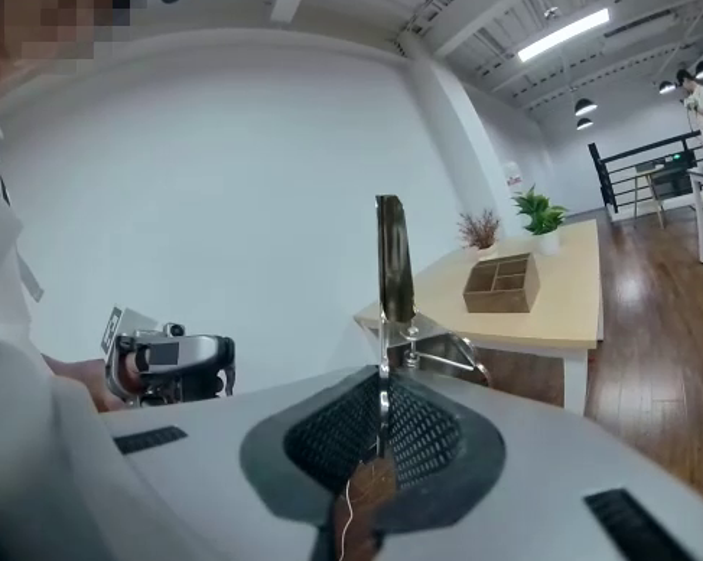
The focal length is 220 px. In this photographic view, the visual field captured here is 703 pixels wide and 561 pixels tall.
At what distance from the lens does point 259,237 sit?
0.972 meters

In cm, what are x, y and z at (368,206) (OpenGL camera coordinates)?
(9.7, 43.7, -124.4)

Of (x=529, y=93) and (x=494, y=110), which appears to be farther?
(x=529, y=93)

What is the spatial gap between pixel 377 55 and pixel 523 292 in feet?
7.067

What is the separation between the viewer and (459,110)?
145.6 centimetres

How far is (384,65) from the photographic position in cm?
141.9

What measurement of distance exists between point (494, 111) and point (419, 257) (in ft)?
10.612

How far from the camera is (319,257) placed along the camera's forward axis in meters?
1.096

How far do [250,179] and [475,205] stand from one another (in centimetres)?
175.1

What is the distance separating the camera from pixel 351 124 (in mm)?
1226

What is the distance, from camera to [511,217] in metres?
1.653

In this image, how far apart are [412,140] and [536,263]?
1.354 metres

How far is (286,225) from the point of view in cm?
103.1

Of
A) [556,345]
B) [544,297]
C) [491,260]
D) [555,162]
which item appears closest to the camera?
[556,345]

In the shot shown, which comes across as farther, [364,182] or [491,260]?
[364,182]

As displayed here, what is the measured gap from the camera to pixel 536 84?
7.944 feet

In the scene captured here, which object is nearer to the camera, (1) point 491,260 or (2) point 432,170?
(1) point 491,260

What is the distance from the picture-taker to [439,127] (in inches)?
62.06

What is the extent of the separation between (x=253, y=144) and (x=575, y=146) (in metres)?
6.638

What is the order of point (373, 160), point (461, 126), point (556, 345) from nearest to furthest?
point (556, 345)
point (373, 160)
point (461, 126)

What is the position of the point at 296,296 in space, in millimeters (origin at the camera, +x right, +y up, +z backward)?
(-259, -76, -1034)

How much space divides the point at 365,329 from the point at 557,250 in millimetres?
961

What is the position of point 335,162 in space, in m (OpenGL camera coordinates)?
(-0.107, 0.683, -1.162)
